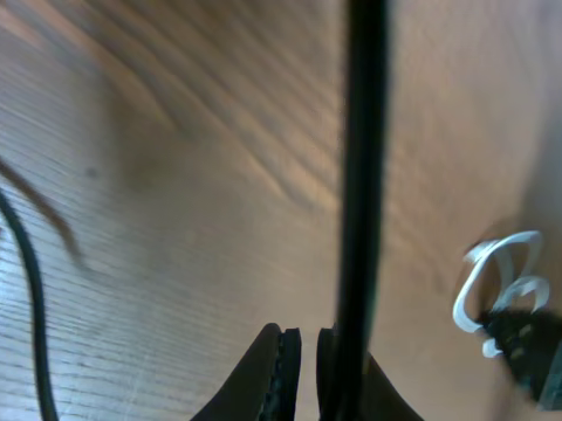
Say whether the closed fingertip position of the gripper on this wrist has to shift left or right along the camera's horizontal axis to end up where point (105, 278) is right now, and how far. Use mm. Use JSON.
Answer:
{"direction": "left", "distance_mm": 93}

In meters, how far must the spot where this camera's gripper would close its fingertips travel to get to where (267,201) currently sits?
0.138

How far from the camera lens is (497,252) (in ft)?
1.181

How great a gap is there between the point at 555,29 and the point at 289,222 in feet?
1.008

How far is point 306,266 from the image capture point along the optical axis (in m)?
0.252

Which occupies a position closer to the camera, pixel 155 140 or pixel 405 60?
pixel 155 140

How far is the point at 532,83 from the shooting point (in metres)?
0.323

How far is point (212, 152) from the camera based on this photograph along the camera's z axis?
20.4 centimetres

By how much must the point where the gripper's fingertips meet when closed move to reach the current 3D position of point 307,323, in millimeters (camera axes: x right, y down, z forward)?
(13, 45, 170)

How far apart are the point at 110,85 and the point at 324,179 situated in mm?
129

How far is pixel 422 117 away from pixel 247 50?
139 millimetres

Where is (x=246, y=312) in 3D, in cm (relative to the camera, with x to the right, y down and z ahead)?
(-2.1, 6.4, 23.9)

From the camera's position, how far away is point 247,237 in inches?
8.91

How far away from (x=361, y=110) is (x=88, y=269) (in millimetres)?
180

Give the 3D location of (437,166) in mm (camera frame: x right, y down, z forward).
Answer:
(122, -34, 288)

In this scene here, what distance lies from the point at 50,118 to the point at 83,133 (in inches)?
0.52

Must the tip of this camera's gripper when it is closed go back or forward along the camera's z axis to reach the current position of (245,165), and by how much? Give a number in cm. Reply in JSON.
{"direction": "forward", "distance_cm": 12.0}

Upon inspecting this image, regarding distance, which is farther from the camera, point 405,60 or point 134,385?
point 405,60

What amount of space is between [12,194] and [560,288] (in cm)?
55.7

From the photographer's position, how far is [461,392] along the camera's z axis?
394 mm

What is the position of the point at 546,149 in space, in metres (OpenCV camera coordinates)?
(0.266, -0.062, 0.359)

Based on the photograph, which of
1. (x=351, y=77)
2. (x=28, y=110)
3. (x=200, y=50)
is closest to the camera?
(x=28, y=110)

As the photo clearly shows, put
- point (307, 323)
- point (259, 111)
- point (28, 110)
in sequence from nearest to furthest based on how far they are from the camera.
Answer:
point (28, 110)
point (259, 111)
point (307, 323)

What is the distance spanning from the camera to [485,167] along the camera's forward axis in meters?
0.318

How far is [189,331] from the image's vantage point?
8.79 inches

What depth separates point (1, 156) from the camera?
16.4 cm

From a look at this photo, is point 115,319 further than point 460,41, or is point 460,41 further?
point 460,41
